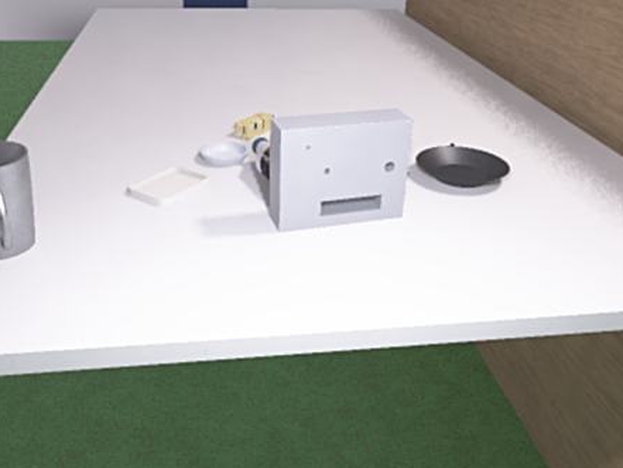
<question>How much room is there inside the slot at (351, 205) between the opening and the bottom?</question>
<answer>3cm</answer>
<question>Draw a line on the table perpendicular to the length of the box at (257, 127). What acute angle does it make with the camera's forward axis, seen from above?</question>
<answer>58°</answer>
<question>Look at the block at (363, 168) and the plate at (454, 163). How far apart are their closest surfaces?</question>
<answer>9cm</answer>
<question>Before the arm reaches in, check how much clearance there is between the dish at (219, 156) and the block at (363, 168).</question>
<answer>18cm</answer>
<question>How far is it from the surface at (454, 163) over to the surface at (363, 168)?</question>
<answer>28cm</answer>
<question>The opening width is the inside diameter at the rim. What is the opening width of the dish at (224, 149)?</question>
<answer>7cm</answer>
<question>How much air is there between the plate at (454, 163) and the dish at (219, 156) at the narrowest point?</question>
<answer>27cm</answer>
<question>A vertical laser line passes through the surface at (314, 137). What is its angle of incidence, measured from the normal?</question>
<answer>89°</answer>
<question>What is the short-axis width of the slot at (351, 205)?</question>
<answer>2cm</answer>
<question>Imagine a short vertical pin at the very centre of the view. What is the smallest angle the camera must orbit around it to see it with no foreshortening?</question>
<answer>29°</answer>
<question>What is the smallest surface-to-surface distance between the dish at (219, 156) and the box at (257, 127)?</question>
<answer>5cm</answer>
